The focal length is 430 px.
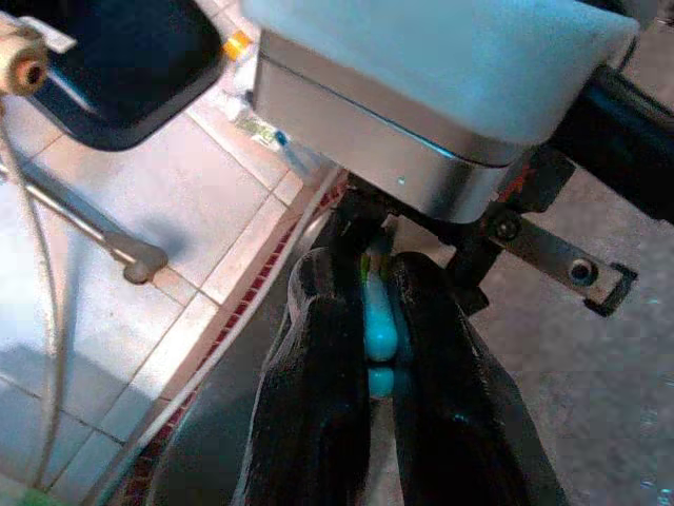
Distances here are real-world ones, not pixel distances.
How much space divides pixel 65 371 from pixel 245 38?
0.50 metres

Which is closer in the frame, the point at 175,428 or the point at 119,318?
the point at 175,428

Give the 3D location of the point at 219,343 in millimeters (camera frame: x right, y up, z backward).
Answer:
(-135, -103, -473)

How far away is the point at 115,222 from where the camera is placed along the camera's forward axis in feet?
1.65

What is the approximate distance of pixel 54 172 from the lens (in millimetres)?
475

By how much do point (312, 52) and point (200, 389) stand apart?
0.43 meters

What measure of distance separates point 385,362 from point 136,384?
48.9 centimetres

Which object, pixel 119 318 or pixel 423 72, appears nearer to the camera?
pixel 423 72

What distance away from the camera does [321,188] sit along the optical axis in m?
0.57

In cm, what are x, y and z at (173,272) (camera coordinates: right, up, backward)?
(-21.1, -2.8, -53.4)

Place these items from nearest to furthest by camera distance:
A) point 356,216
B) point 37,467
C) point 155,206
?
1. point 356,216
2. point 37,467
3. point 155,206

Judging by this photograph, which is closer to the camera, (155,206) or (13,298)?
(13,298)

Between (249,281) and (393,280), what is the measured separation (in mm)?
479

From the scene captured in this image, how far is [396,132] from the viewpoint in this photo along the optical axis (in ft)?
0.23

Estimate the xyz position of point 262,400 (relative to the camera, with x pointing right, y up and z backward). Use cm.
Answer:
(-1.1, -2.2, -6.2)

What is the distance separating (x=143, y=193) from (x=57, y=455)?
0.986 feet

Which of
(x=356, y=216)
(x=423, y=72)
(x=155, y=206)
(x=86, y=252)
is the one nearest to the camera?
(x=423, y=72)

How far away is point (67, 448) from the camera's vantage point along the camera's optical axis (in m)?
0.43

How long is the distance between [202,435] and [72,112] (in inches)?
15.09

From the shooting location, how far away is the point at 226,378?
0.46m

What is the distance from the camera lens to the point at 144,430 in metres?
0.45

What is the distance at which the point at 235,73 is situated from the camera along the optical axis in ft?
2.04

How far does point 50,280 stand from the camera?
0.41m
